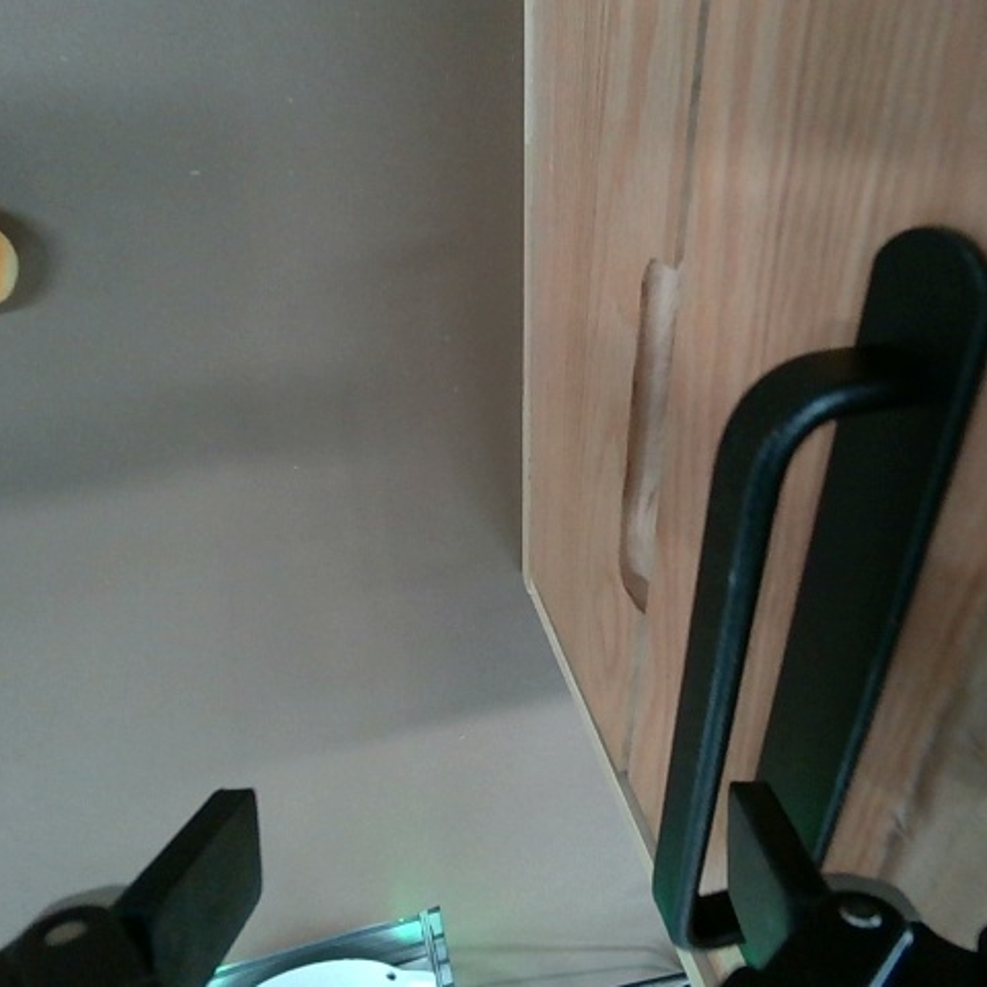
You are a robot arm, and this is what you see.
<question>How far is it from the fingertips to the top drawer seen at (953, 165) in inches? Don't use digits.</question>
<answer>five inches</answer>
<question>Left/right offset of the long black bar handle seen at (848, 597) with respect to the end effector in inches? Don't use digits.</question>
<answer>right by three inches</answer>
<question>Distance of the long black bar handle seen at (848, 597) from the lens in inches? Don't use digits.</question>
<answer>six inches</answer>
